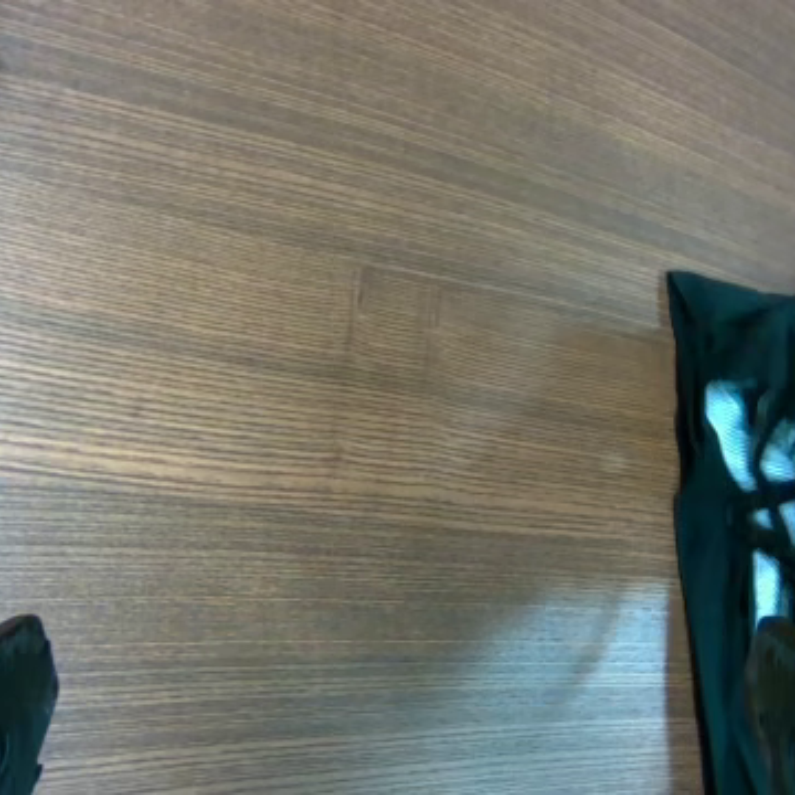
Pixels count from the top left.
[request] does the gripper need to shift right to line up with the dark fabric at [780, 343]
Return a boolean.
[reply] True
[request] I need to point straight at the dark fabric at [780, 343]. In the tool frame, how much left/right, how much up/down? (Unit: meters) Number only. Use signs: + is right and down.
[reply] [0.21, 0.07]
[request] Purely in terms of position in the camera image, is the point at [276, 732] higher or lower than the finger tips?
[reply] Lower
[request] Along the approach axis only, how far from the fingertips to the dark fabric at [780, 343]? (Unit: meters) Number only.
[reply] 0.29
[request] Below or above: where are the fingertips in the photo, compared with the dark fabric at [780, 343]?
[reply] Below
